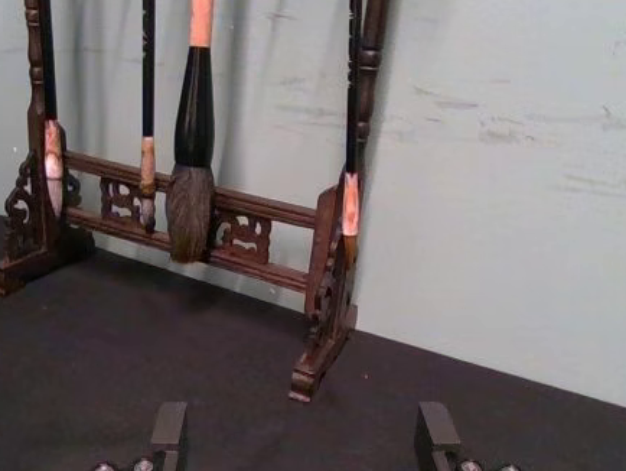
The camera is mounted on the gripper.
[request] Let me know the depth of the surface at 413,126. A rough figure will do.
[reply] 37cm
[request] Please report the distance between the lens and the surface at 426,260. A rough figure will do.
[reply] 40cm
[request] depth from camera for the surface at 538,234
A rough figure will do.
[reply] 36cm
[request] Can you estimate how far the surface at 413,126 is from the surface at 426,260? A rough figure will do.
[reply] 9cm
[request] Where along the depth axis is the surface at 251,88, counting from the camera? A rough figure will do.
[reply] 41cm
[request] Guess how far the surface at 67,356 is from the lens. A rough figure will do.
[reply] 36cm
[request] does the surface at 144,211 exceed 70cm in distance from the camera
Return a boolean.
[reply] false
